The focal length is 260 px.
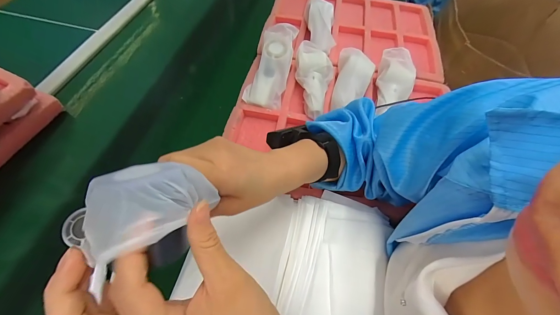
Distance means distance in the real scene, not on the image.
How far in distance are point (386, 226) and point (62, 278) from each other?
0.366 m

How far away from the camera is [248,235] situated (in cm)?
35.5

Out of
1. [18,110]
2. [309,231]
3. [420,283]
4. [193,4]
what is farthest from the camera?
[193,4]

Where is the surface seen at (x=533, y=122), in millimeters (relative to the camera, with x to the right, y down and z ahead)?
(162, -22, 166)

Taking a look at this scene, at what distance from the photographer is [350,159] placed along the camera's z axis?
0.350 meters

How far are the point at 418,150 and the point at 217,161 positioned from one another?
22.3 centimetres

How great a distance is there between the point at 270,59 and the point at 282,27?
0.078m

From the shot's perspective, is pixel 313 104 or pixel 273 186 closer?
pixel 273 186

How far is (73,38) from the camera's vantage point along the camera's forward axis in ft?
2.158

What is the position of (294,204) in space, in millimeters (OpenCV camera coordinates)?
(21, 72, 395)

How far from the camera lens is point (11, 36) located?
0.657 metres

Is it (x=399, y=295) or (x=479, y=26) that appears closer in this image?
(x=399, y=295)

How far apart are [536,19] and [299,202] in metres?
1.310

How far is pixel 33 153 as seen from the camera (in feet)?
1.644

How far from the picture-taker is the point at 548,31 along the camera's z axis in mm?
1029

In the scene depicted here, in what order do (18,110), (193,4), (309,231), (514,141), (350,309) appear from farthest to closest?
(193,4) > (18,110) > (309,231) > (350,309) > (514,141)

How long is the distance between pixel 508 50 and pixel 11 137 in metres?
1.639

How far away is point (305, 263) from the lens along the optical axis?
13.62 inches

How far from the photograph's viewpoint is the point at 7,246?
47.4 centimetres

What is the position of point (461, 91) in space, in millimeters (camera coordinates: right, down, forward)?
(182, -67, 261)

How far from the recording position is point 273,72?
52.7cm

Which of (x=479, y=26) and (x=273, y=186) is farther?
(x=479, y=26)

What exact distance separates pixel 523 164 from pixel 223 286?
208mm
